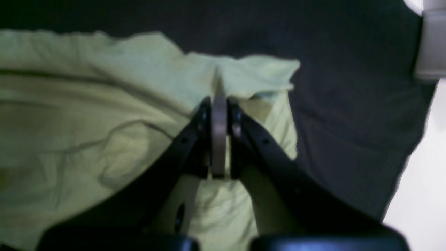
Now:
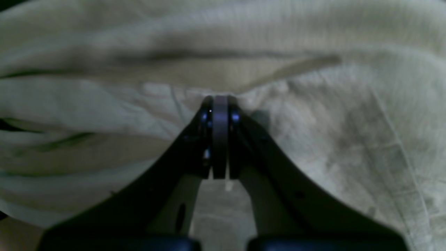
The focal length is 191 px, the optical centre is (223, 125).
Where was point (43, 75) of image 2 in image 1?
out of view
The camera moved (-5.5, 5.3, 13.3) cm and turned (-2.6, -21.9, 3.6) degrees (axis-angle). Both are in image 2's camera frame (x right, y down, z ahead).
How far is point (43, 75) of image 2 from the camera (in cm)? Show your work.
Same point in image 1: out of view, so can't triangulate
Estimated depth ≈ 14.5 cm
